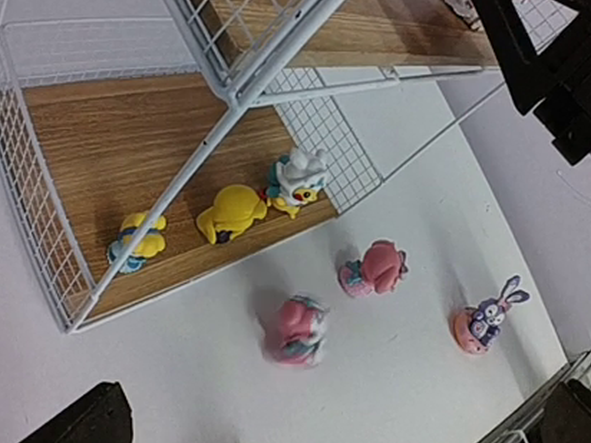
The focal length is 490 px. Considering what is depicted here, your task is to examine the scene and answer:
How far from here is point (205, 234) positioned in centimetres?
38.3

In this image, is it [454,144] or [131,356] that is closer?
[131,356]

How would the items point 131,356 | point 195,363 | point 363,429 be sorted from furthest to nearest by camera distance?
1. point 363,429
2. point 195,363
3. point 131,356

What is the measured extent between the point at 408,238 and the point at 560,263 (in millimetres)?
351

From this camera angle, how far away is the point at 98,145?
1.196 ft

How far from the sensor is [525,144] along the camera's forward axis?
77.0 centimetres

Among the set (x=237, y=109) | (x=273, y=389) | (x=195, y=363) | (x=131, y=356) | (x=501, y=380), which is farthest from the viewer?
(x=501, y=380)

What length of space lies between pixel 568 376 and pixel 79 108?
28.53 inches

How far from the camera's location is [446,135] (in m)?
0.772

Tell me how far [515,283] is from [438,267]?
0.324ft

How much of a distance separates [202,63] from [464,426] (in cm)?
48.4

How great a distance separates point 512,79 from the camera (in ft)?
0.582

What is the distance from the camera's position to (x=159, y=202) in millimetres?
173

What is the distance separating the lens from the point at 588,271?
0.699 metres

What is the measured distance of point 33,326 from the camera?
0.288 m

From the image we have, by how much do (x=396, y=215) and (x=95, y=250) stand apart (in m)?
0.366

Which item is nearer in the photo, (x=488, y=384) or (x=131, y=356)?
(x=131, y=356)

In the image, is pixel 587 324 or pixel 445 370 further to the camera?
pixel 587 324

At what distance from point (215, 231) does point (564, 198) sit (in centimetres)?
61.2

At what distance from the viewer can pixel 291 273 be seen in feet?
1.455

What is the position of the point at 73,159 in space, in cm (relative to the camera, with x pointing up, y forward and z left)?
(4.3, 34.6, 17.0)

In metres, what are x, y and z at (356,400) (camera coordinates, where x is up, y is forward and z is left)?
(-0.162, 0.418, -0.052)

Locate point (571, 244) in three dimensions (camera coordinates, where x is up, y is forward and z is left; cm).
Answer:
(-4.8, 71.9, -45.3)
